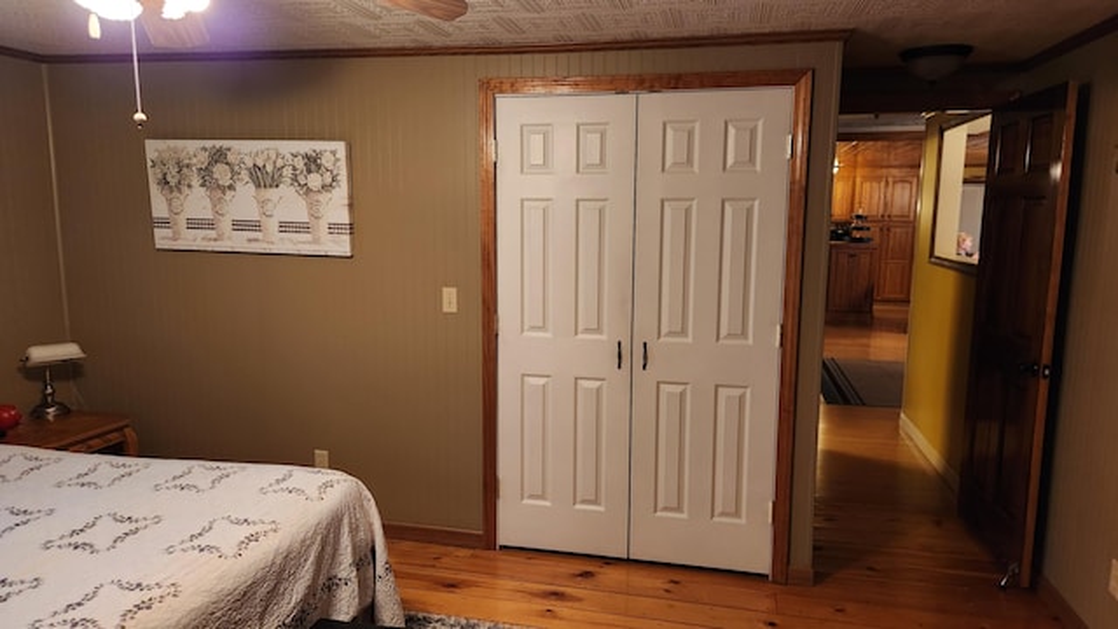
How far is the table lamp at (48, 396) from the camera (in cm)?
336.9
